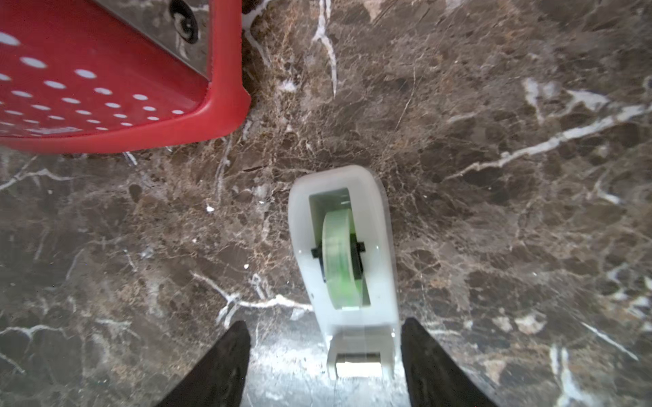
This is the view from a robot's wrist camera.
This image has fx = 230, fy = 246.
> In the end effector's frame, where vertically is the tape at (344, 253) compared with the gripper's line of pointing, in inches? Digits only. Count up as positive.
0.7
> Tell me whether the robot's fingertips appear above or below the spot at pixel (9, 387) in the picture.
above
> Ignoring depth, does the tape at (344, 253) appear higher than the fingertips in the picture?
yes
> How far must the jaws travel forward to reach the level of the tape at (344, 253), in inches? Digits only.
1.1
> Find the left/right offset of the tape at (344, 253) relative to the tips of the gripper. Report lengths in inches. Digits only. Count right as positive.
0.3
